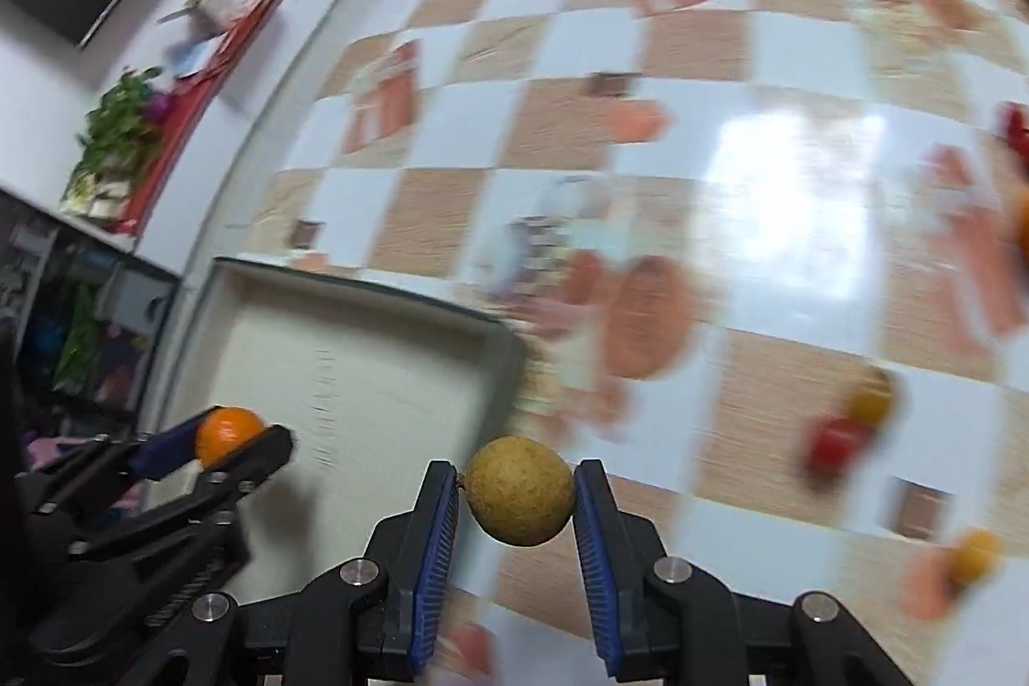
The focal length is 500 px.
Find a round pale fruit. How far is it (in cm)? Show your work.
Pixel: (517, 484)
Edges: (479, 450), (559, 531)
Apparent span = √((559 - 479)² + (531 - 450)²) = 114 px
True span ≈ 2.7 cm
Depth = focal length · true span / apparent span = 500 · 2.7 / 114 = 11.8 cm
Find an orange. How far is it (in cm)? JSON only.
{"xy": [228, 426], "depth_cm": 18.9}
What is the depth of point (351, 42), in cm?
34.2
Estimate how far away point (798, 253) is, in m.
0.175
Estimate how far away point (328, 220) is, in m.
0.285
